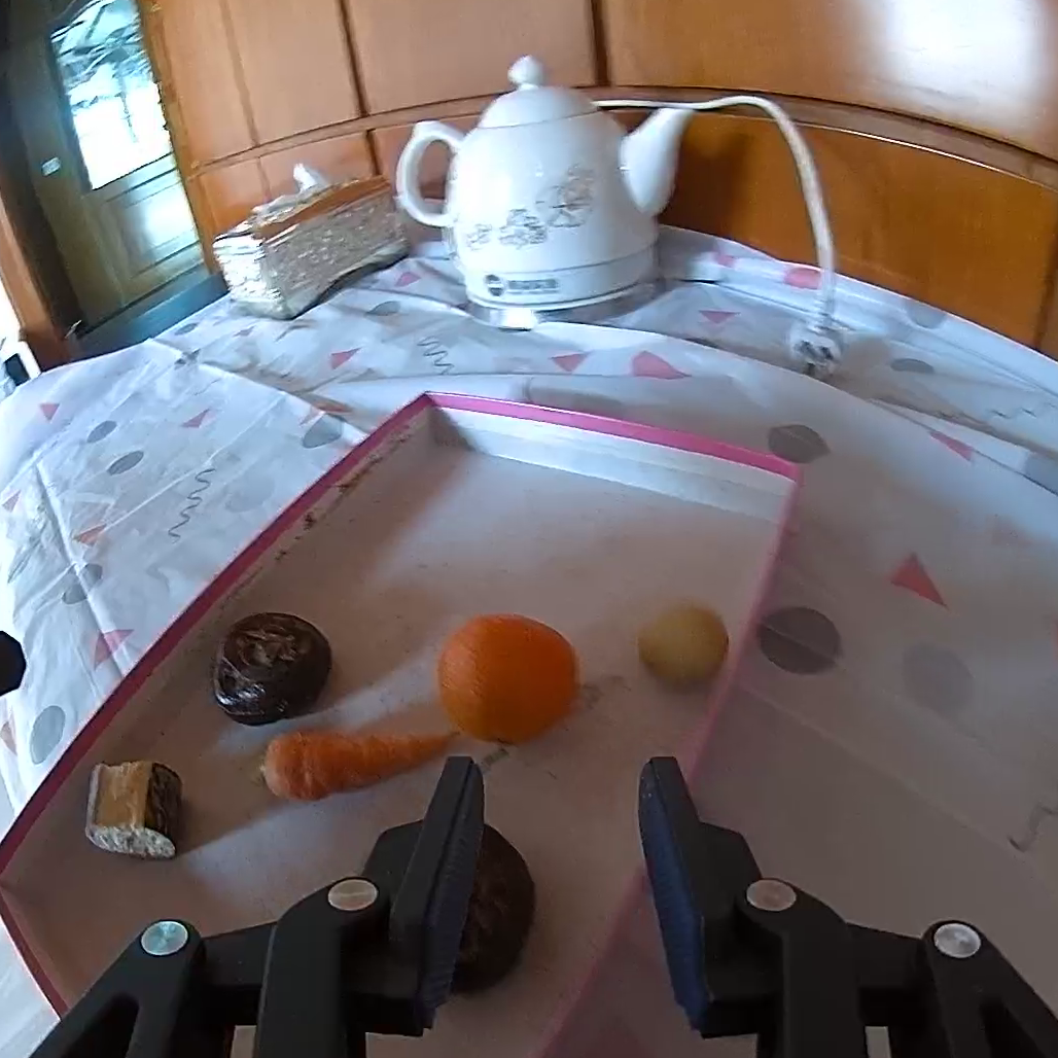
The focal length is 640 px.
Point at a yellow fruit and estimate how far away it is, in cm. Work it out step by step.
Position in the image: (684, 642)
Opposite edges: (656, 675), (716, 614)
Size in pixels = √((716 - 656)² + (675 - 614)²) = 86 px
Actual size ≈ 2.8 cm
Depth = focal length × actual size / size in pixels = 640 × 2.8 / 86 = 20.8 cm
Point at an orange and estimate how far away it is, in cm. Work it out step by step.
Position in the image: (507, 675)
Opposite edges: (437, 678), (576, 678)
Size in pixels = 576 - 437 = 139 px
Actual size ≈ 4.0 cm
Depth = focal length × actual size / size in pixels = 640 × 4.0 / 139 = 18.4 cm
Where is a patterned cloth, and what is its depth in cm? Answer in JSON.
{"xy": [1011, 563], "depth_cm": 23.0}
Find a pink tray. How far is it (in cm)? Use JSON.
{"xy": [467, 507], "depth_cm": 27.7}
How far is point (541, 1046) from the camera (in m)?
0.132
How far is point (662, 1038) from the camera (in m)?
0.135
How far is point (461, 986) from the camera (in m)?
0.134
